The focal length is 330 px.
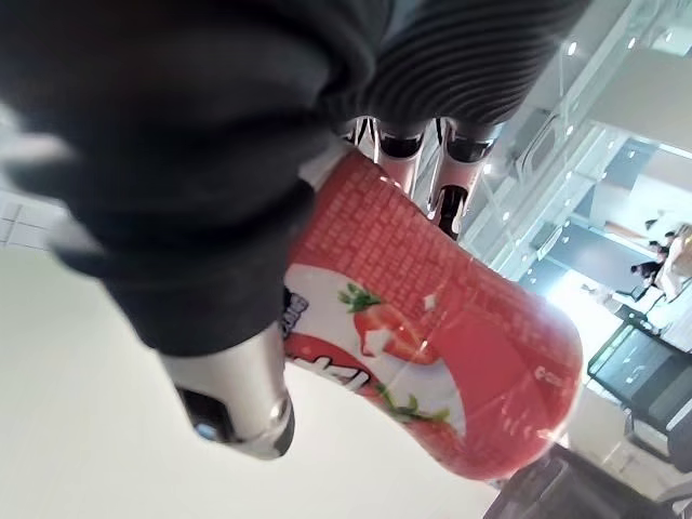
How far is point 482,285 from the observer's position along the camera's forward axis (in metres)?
0.098

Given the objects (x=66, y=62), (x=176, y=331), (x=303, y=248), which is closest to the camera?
(x=66, y=62)

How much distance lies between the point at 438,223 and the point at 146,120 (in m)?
0.132

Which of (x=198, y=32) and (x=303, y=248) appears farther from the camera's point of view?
(x=303, y=248)

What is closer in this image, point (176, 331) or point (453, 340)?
point (176, 331)

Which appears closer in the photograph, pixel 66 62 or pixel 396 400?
pixel 66 62

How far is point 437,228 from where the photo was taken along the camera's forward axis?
0.330ft

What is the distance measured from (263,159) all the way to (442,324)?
0.068m

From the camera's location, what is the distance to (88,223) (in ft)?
0.171

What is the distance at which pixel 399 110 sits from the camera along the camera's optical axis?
8.8cm

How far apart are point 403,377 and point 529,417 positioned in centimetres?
3.7

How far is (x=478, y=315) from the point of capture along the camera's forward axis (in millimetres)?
95

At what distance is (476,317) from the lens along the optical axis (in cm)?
9.5

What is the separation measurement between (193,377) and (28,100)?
55 millimetres

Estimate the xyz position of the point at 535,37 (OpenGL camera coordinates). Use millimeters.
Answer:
(41, 48, -67)

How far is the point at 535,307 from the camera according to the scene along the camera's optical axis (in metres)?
0.099

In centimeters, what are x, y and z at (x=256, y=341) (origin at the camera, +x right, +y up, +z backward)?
(-1.7, -1.5, -7.0)

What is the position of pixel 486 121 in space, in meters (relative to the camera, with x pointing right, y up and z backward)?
(0.043, 0.044, -0.096)

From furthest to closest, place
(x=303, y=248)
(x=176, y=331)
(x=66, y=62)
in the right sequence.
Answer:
1. (x=303, y=248)
2. (x=176, y=331)
3. (x=66, y=62)

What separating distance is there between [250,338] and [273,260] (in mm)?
19

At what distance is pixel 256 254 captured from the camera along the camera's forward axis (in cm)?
5.8

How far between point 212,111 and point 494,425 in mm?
104

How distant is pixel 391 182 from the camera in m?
0.096
